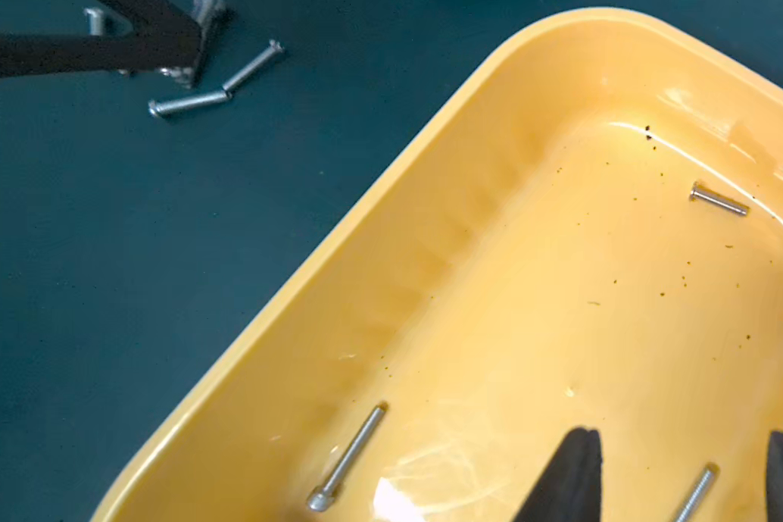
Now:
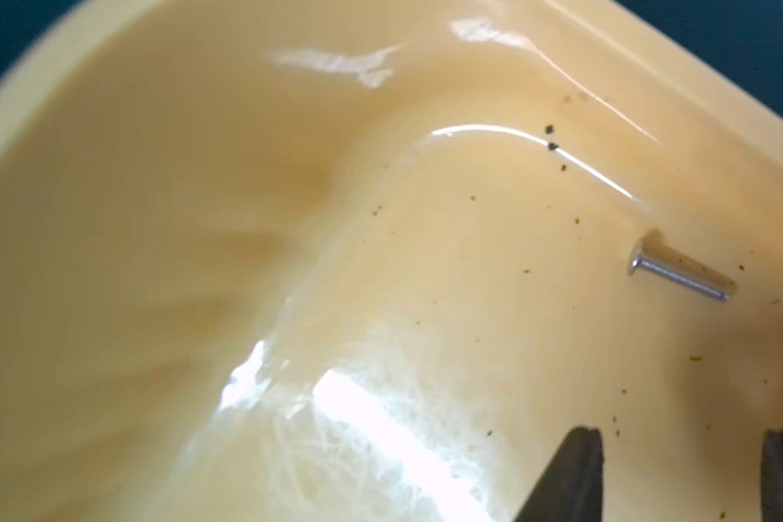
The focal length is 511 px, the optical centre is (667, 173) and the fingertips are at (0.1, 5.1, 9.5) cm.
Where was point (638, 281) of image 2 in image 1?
[695, 204]
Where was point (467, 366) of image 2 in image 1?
[604, 247]
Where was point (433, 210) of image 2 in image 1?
[587, 168]
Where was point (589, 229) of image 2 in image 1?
[668, 178]
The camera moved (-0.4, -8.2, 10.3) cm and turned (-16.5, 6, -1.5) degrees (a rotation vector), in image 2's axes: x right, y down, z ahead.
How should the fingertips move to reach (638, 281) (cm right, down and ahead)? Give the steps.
Same point in image 1: (695, 204)
Lens distortion: small
Corrected for the turn = (695, 204) rotated by (16.5, -6, 1.5) degrees = (642, 55)
Parallax in y = 55 - 281 = -226 px
Pixels from centre = 55 - 173 = -118 px
Depth = (focal length * move down - pixels from centre * move ahead) / parallax = (511 * (-8.2) - (-118) * 10.3) / (-226) = (-4190.2 - (-1215.4)) / (-226) = -2974.8 / (-226) = 13.2 cm
Right of the camera ~ -0.7 cm
Down from the camera ~ 2.6 cm
Offset = (right, down, depth) - fingertips = (-0.7, 2.6, 13.2) - (0.1, 5.1, 9.5) = (-0.8, -2.5, 3.7) cm
Is that point where the fingertips would close? no
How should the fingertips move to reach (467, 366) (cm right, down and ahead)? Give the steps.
Same point in image 1: (604, 247)
Lens distortion: small
Corrected for the turn = (604, 247) rotated by (16.5, -6, 1.5) degrees = (548, 96)
Parallax in y = 96 - 366 = -270 px
Pixels from centre = 96 - 173 = -77 px
Depth = (focal length * move down - pixels from centre * move ahead) / parallax = (511 * (-8.2) - (-77) * 10.3) / (-270) = (-4190.2 - (-793.1)) / (-270) = -3397.1 / (-270) = 12.6 cm
Right of the camera ~ -5.0 cm
Down from the camera ~ 4.5 cm
Offset = (right, down, depth) - fingertips = (-5.0, 4.5, 12.6) - (0.1, 5.1, 9.5) = (-5.1, -0.6, 3.1) cm
Is that point where the fingertips would close? no
